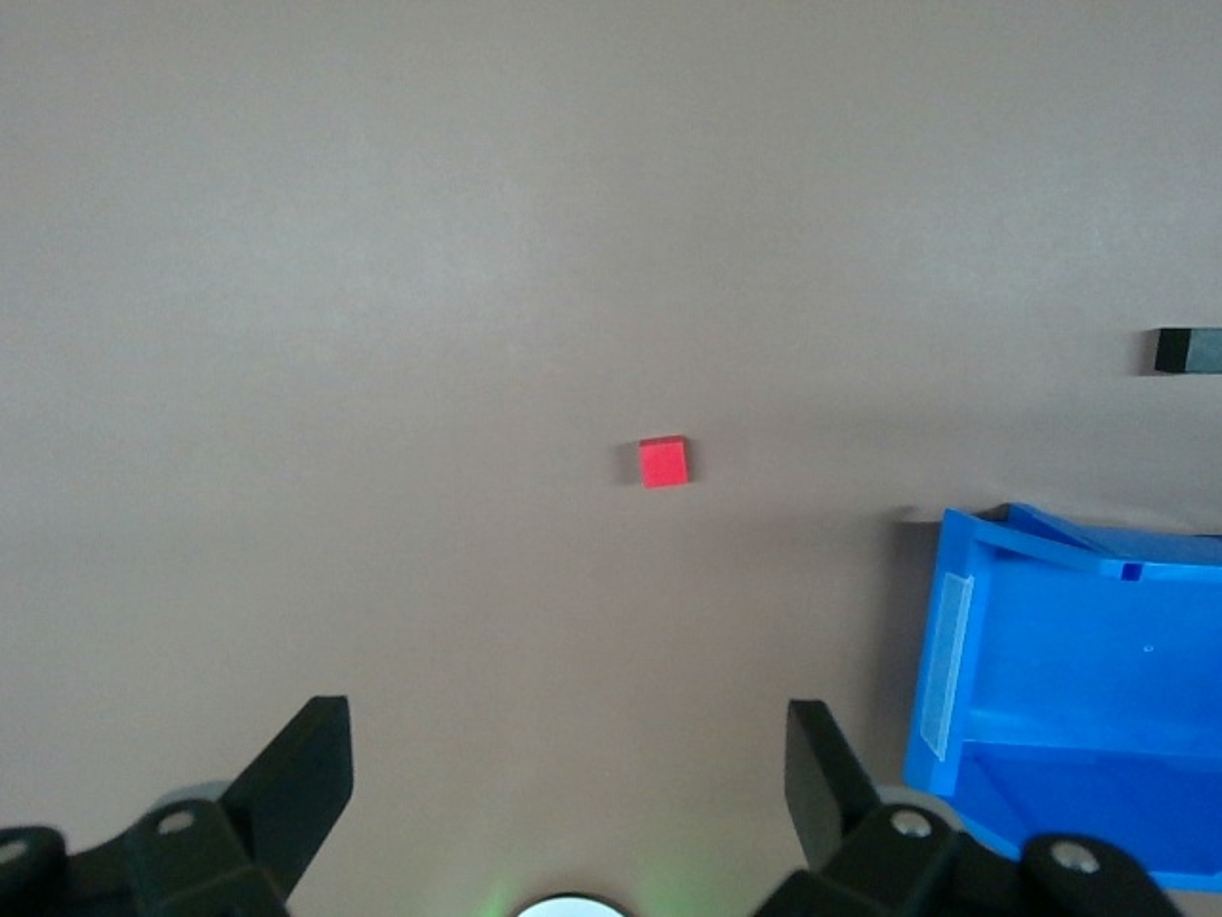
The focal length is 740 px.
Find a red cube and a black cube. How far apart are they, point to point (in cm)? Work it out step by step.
Red cube: pixel (661, 463), depth ≈ 60.8 cm
Black cube: pixel (1186, 352), depth ≈ 57.7 cm
Gap in the image plane ≈ 42.1 cm
Depth gap = 60.8 − 57.7 = 3.1 cm
Distance = √(gap in the image plane² + depth gap²) = √(42.1² + 3.1²) = 42.2 cm
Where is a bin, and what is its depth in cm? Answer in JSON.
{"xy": [1070, 686], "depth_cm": 64.5}
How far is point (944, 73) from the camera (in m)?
0.564
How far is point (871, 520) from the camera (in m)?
0.629
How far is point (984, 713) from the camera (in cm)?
65.5
